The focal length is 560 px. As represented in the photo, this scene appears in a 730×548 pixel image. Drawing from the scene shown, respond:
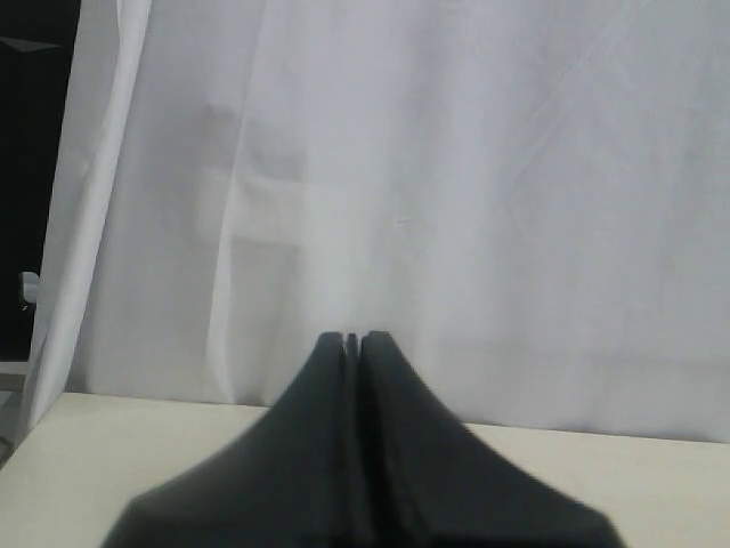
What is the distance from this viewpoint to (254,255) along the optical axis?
25.28 inches

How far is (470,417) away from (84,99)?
59.0cm

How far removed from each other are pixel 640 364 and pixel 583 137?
322 mm

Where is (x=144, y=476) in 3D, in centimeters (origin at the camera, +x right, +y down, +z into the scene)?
(-21.6, 22.5, 56.1)

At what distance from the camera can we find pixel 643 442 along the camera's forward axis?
0.757m

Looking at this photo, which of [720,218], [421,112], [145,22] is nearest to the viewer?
[145,22]

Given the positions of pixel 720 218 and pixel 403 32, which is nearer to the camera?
pixel 403 32

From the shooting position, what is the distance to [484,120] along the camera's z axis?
2.078 feet

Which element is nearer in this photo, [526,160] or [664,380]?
[526,160]

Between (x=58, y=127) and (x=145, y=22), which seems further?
(x=58, y=127)

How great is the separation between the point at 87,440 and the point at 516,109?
23.15 inches

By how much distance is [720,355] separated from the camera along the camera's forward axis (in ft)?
2.488

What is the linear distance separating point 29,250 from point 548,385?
70.2 cm

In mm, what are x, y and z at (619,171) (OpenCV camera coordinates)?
(304, -91, 670)

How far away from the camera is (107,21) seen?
525 millimetres

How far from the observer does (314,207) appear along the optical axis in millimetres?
635

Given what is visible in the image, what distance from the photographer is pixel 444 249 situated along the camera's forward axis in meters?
0.676

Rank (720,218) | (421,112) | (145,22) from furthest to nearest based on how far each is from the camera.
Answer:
(720,218) → (421,112) → (145,22)

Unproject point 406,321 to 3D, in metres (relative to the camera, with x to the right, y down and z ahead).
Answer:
(0.054, 0.091, 0.700)

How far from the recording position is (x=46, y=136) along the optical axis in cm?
68.2

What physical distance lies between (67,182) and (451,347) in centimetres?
47.7

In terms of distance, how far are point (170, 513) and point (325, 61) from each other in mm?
581

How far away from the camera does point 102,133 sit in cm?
55.3
